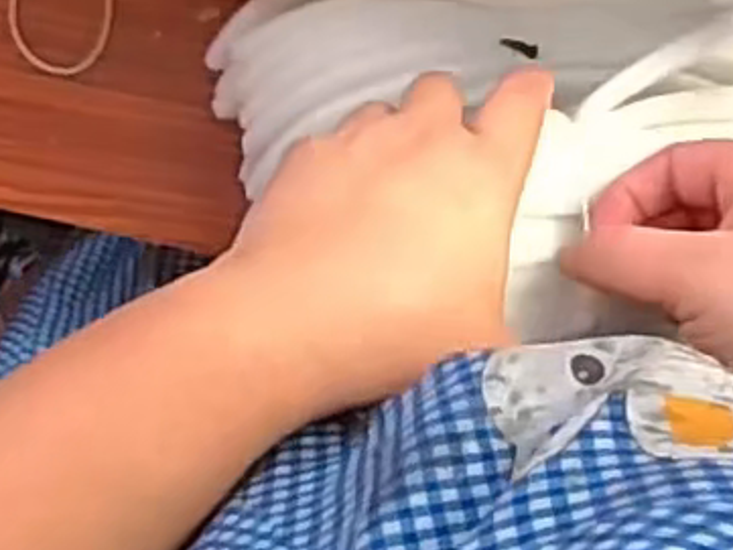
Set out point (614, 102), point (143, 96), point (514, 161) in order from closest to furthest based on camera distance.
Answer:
point (514, 161) < point (614, 102) < point (143, 96)

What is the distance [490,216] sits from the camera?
1.159 feet

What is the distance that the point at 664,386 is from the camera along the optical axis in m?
0.267

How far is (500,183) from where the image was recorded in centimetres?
35.9

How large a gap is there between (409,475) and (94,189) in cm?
30.1

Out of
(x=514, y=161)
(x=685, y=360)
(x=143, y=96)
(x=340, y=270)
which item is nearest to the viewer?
(x=685, y=360)

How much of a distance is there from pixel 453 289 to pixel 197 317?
70 millimetres

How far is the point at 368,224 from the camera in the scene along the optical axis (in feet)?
1.109

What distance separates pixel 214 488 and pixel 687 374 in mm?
120

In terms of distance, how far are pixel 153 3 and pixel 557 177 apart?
204mm

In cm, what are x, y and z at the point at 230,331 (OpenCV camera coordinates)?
(-3.4, 1.4, 31.6)

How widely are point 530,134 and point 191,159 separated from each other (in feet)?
0.660

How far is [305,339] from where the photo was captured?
12.68 inches

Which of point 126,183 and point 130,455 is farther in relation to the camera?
point 126,183

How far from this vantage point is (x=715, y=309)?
0.345 meters

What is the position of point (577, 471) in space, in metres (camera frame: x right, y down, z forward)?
(0.038, 0.036, 0.234)

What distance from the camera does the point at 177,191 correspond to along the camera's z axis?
538mm

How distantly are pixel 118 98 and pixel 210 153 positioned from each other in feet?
0.145

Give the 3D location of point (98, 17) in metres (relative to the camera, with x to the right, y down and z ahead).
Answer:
(-0.111, -0.107, 0.527)

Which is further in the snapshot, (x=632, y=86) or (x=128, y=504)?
(x=632, y=86)

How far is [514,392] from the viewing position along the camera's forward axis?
29.4cm

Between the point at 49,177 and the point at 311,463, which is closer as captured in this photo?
the point at 311,463

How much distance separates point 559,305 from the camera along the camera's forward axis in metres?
0.407
